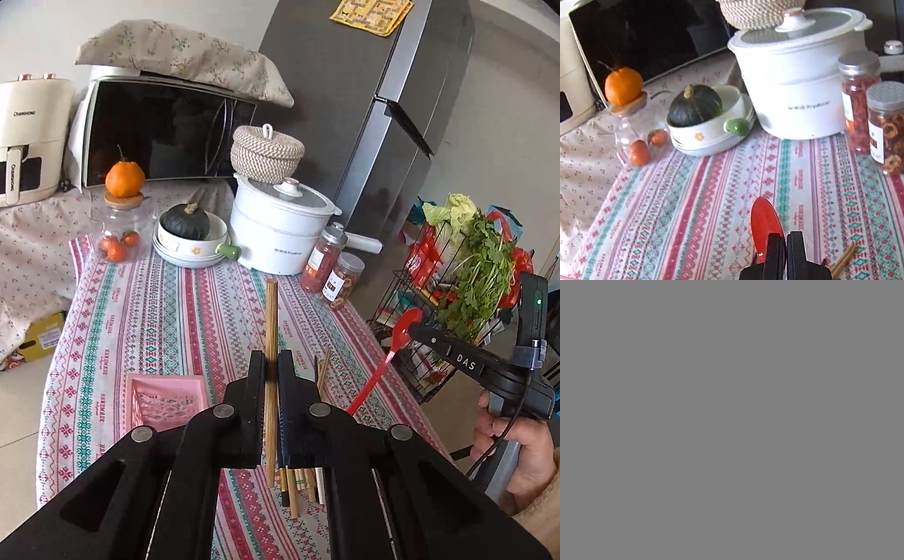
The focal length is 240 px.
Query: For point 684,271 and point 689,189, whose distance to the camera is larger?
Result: point 689,189
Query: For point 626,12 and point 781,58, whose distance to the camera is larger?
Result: point 626,12
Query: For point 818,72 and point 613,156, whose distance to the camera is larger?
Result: point 613,156
